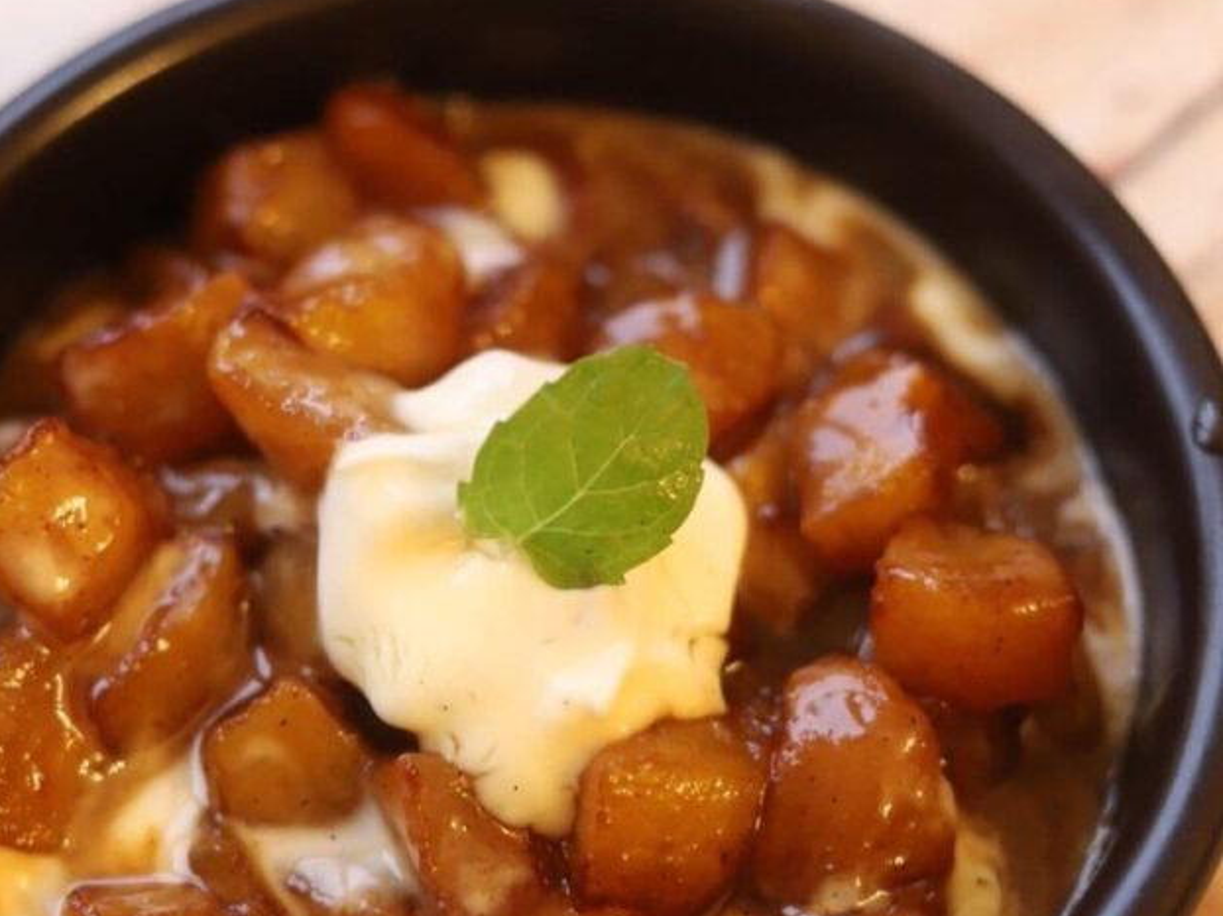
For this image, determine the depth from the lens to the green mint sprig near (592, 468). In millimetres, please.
roughly 289 millimetres
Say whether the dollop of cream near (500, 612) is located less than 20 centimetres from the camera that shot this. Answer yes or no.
no
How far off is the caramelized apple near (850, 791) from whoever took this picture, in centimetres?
roughly 29.1 centimetres
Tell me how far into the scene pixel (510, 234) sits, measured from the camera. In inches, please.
roughly 13.4 inches
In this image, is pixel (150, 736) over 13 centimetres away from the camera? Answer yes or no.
yes
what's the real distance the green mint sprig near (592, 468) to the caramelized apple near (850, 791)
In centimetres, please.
roughly 3.6 centimetres
